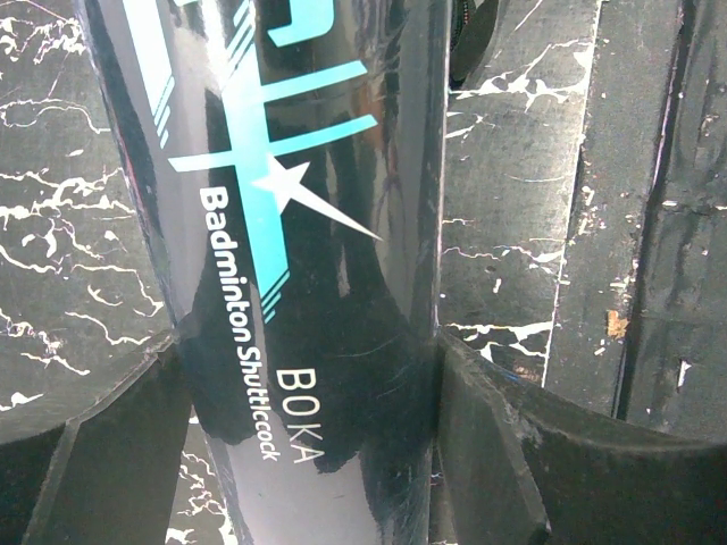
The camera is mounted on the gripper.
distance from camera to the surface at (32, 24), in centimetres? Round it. 31 cm
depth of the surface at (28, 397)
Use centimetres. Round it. 31 cm
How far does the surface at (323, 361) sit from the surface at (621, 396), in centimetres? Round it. 20 cm
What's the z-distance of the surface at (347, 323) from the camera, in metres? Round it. 0.09 m
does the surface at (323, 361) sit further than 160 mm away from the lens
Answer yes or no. no
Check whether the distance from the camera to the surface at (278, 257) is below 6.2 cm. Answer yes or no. no
